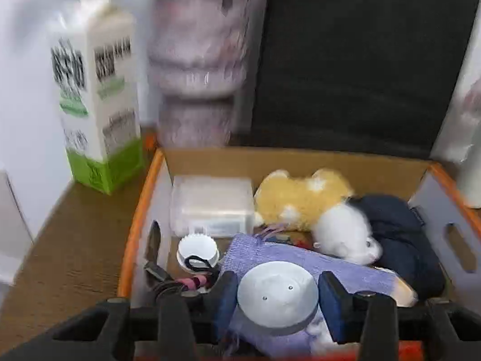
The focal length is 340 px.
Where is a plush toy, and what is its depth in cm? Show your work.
Pixel: (311, 202)
Opposite edges: (261, 183), (370, 229)
Apparent span = sqrt((370 - 261)^2 + (229 - 183)^2) = 118 px
True span ≈ 11.9 cm
Depth = focal length * true span / apparent span = 340 * 11.9 / 118 = 34.3 cm
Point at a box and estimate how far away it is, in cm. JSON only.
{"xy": [91, 38], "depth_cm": 25.5}
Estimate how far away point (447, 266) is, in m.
0.340
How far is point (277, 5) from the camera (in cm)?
32.9
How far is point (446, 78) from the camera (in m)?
0.370
